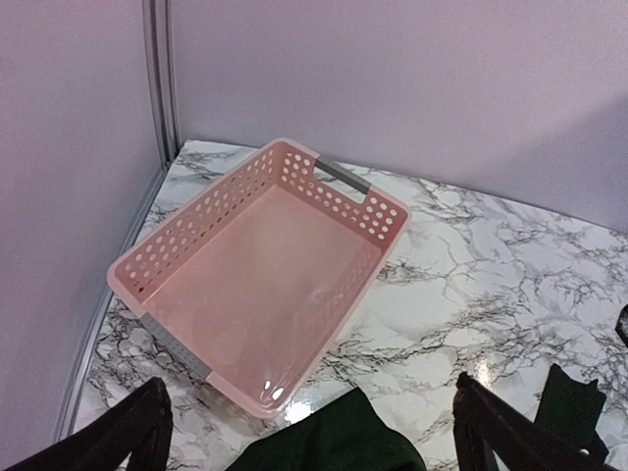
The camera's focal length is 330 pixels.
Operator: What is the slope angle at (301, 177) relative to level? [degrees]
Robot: 84°
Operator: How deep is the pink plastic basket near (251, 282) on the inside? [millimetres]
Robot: 81 mm
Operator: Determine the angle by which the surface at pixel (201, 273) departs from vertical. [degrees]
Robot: 89°
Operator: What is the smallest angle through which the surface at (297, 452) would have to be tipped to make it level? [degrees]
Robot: 14°
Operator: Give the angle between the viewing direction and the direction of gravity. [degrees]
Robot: 38°
